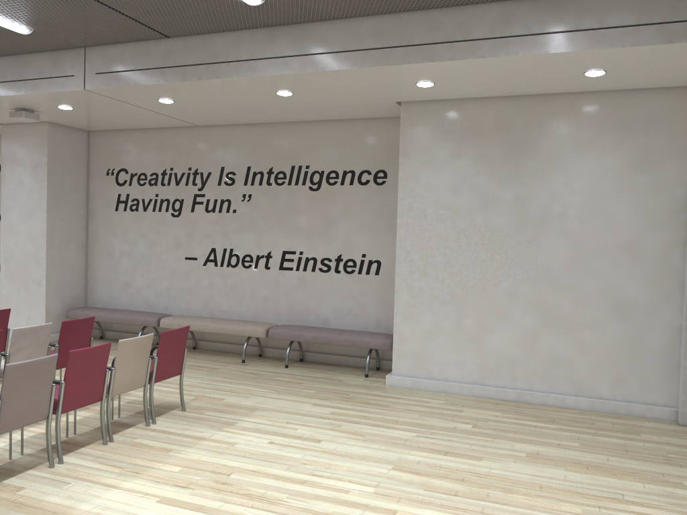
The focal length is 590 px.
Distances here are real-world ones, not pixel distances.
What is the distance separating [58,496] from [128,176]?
6.72m

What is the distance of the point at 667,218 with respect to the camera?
20.6 feet

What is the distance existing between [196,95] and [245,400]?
3.68 m

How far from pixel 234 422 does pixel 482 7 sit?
455 centimetres

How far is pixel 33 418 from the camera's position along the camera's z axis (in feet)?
14.4

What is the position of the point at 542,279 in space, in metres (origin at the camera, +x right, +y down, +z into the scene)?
(2.26, 0.24, 6.75)

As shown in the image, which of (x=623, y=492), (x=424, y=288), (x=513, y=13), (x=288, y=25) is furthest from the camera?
(x=424, y=288)

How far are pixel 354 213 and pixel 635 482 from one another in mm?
4981

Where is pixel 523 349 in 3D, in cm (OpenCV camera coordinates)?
(207, 105, 684)

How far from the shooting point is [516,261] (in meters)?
6.85

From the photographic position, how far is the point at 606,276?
6515 mm

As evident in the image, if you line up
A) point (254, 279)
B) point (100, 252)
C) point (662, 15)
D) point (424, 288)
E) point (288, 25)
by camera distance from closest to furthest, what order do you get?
1. point (662, 15)
2. point (288, 25)
3. point (424, 288)
4. point (254, 279)
5. point (100, 252)

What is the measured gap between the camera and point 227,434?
17.8ft

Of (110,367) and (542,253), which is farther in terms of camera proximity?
(542,253)

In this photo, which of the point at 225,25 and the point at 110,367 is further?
the point at 225,25

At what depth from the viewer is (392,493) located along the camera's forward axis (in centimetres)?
427

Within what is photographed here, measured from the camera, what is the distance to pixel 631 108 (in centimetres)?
639

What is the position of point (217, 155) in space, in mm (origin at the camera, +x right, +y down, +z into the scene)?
(-1954, -1587, 9241)

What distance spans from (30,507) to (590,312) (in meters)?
5.58

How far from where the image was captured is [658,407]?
20.7 ft

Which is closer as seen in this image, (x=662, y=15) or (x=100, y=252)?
(x=662, y=15)

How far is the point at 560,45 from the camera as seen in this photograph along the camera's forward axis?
5197mm

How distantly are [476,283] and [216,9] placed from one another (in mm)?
4092
